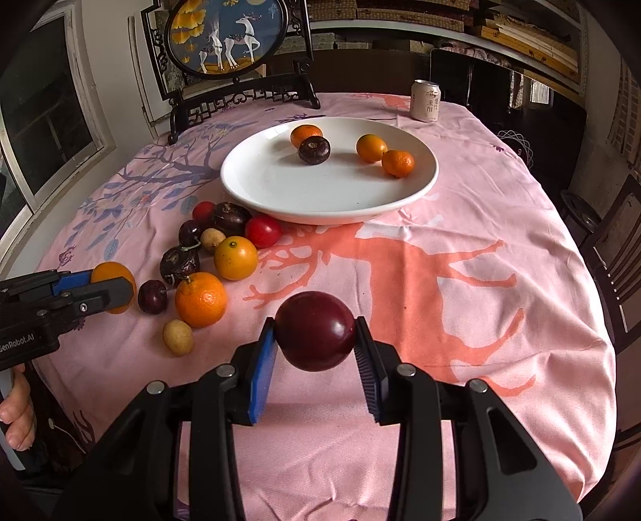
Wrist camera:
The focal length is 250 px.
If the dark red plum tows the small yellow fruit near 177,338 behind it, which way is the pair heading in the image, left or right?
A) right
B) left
A) right
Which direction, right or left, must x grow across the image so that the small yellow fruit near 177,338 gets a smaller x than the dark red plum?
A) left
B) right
B) right
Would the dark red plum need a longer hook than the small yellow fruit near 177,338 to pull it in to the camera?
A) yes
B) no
B) no
